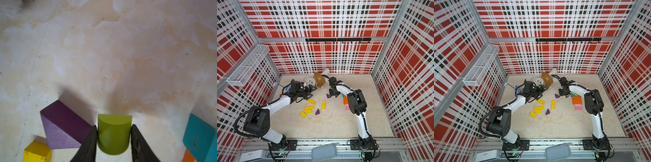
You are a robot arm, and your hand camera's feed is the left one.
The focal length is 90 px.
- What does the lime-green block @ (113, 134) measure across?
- Probably around 3.1 cm.
